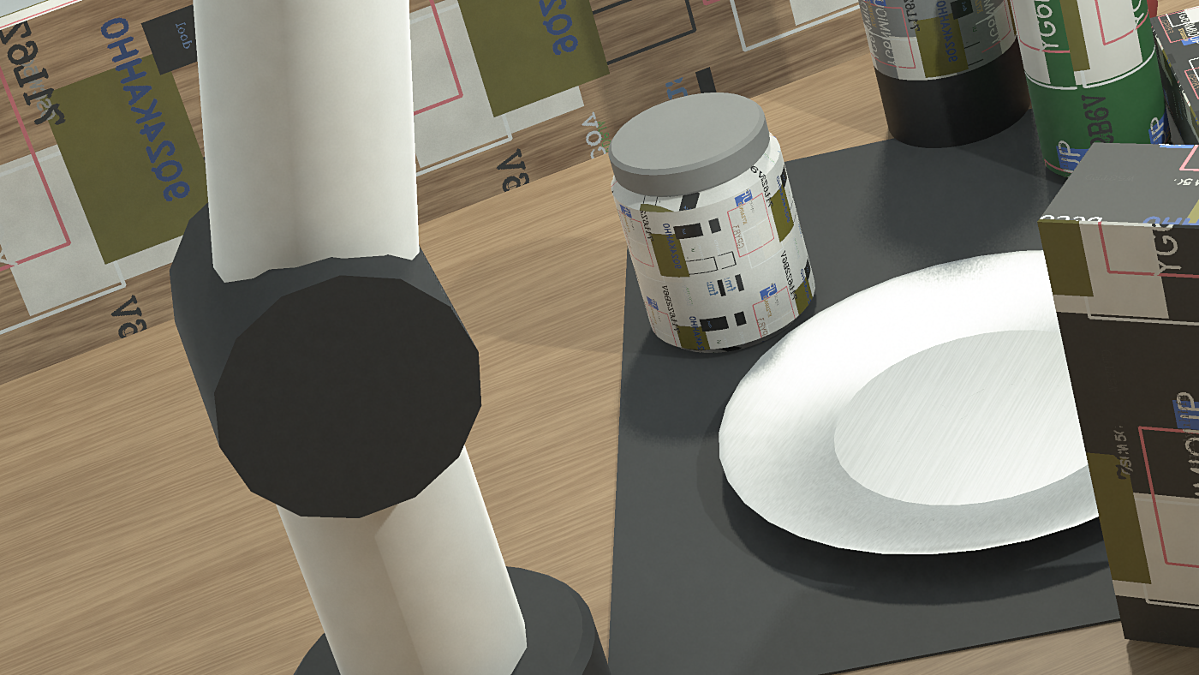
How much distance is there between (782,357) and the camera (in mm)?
1346

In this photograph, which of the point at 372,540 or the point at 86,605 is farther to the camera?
the point at 86,605

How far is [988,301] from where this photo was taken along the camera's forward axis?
4.430 ft

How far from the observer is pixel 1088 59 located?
139.5cm

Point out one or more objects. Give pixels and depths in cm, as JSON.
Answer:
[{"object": "jar", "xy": [710, 223], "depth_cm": 134.9}]

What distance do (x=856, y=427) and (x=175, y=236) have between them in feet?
1.849

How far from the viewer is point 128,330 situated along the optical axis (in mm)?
1737

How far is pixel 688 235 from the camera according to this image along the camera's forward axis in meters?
1.353

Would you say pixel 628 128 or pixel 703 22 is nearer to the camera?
pixel 628 128

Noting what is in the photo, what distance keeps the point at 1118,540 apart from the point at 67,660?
0.487 meters

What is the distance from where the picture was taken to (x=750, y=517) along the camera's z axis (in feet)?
4.163

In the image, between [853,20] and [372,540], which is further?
[853,20]

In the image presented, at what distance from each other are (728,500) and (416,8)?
1.711 ft

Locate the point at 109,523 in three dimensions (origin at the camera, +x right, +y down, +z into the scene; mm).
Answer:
(-235, 89, 1406)

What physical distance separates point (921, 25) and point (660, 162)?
0.647 feet

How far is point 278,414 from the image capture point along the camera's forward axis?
105.1cm

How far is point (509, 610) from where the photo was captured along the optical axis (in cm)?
115.6

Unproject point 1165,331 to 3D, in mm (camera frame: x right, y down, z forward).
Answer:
(200, -2, 1039)
